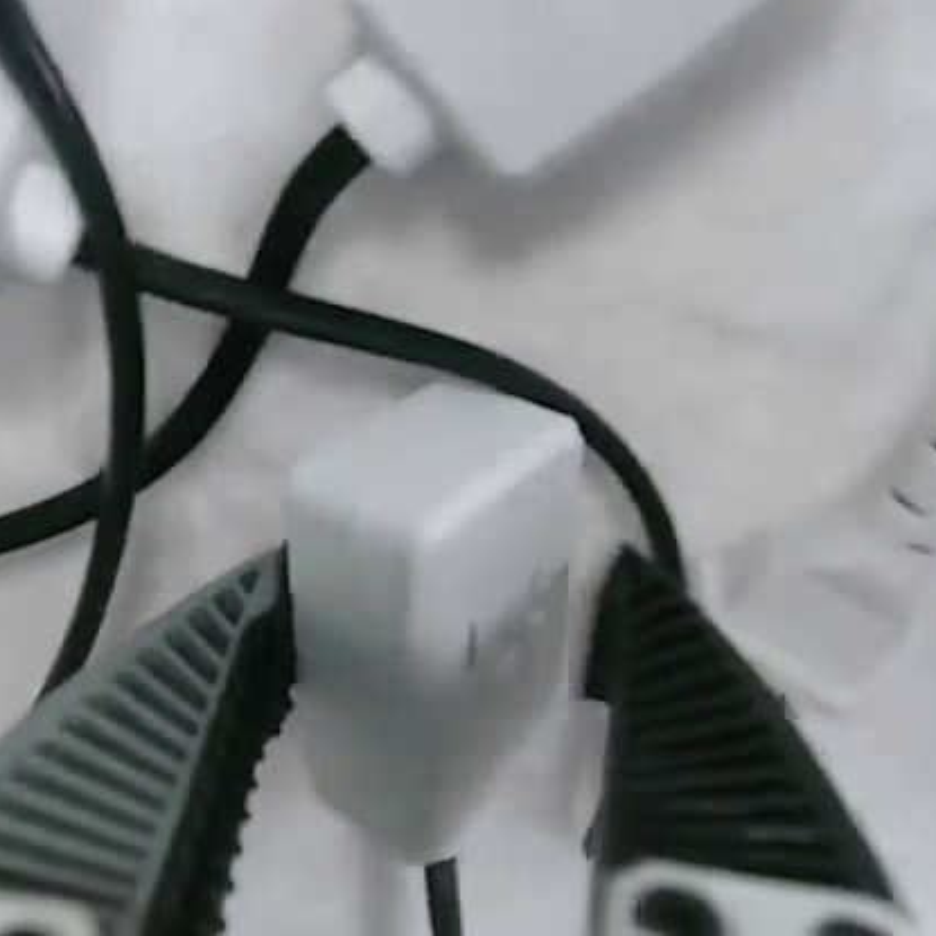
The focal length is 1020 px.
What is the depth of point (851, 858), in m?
0.079
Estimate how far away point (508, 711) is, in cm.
11.8
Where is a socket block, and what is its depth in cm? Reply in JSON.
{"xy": [418, 519], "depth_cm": 9.6}
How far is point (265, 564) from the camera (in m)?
0.119
